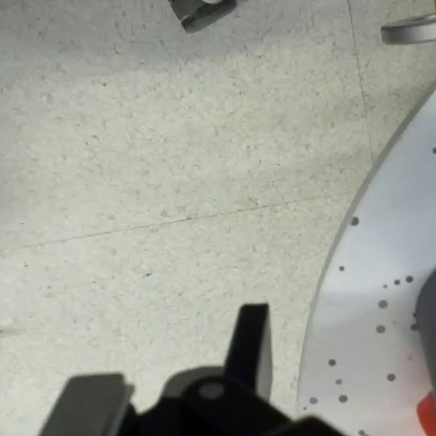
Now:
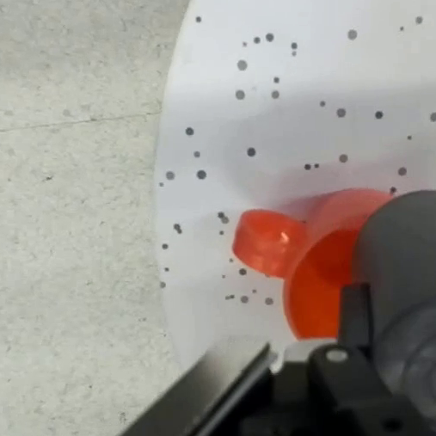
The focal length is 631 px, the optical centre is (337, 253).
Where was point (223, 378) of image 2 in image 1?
on the gripper
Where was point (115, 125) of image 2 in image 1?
[209, 222]
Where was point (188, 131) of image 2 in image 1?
[328, 362]
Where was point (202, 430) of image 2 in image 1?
on the gripper
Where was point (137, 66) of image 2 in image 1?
[228, 167]
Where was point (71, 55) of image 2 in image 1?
[168, 161]
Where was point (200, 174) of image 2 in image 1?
[339, 398]
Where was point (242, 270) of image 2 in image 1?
out of view
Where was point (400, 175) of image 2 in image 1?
out of view
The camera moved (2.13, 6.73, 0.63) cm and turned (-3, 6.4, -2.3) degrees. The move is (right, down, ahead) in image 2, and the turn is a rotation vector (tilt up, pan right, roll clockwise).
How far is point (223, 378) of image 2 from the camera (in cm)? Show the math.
Match in image 1: it moves with the camera, so can't triangulate
Depth ≈ 11.5 cm
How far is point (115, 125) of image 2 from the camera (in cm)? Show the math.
Match in image 1: (209, 222)
Lens distortion: small
Without the rotation = (209, 222) rotated by (3, -6.4, 2.3) degrees = (135, 181)
Shift in y = 181 - 125 = 56 px
Pixels from centre = 181 - 253 = -72 px
Depth = (focal length × move down - pixels from centre × move ahead) / shift = (631 × 6.73 - (-72) × 0.63) / 56 = (4246.63 - (-45.36)) / 56 = 4291.99 / 56 = 76.6 cm
